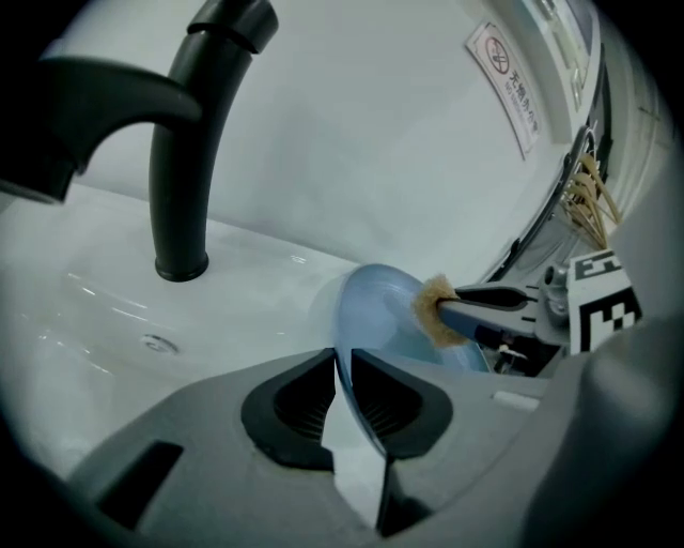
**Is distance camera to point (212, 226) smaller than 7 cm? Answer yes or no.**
No

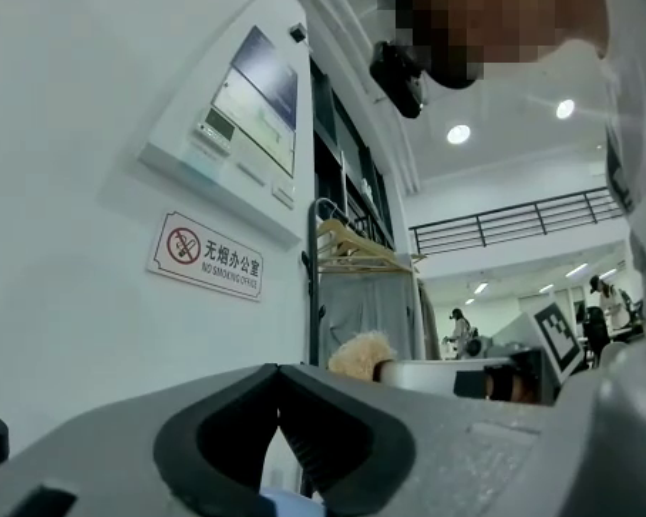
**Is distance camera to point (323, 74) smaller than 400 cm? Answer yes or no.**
Yes

